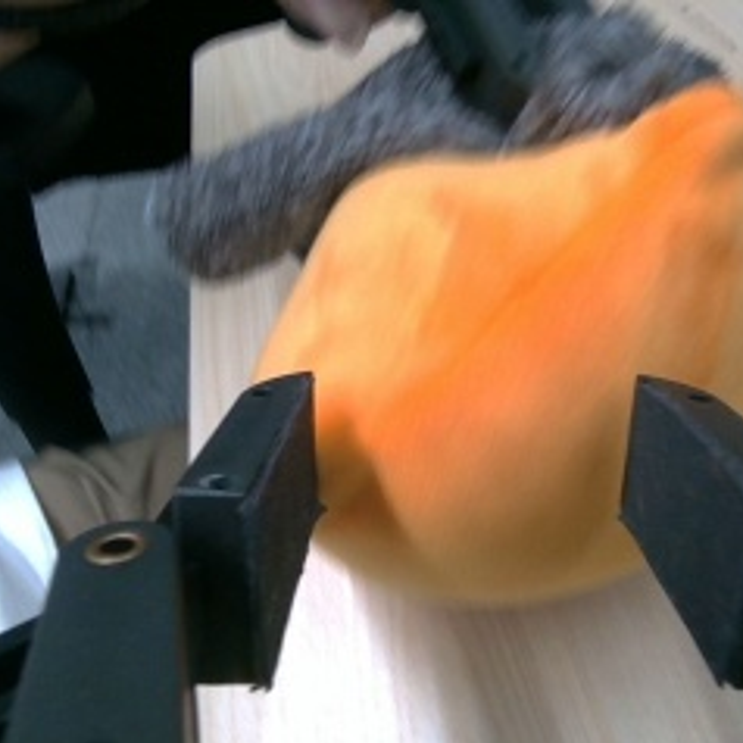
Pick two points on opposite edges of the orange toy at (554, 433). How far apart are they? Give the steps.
Physical span ~ 8.7 cm
Endpoints: (484, 158), (593, 585)
Apparent span = sqrt((593 - 484)**2 + (585 - 158)**2) = 441 px
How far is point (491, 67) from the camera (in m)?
0.14
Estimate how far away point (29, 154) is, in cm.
31.2
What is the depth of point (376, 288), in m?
0.12
